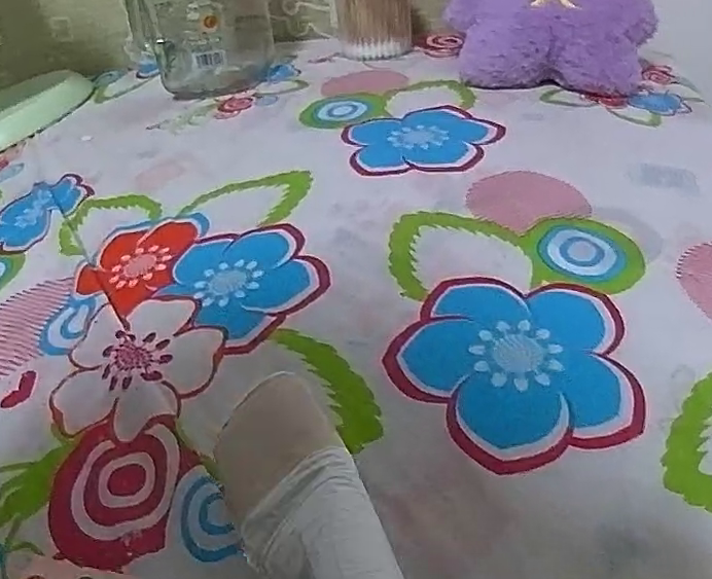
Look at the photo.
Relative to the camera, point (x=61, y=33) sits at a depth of 0.572 m.
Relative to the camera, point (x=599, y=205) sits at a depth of 0.264 m.
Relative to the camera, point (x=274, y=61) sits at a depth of 0.459 m.
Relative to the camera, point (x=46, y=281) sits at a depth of 0.272 m.
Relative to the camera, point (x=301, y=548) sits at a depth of 0.119 m.
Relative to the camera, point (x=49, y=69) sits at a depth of 0.598 m.
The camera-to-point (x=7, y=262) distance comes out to 0.296 m.
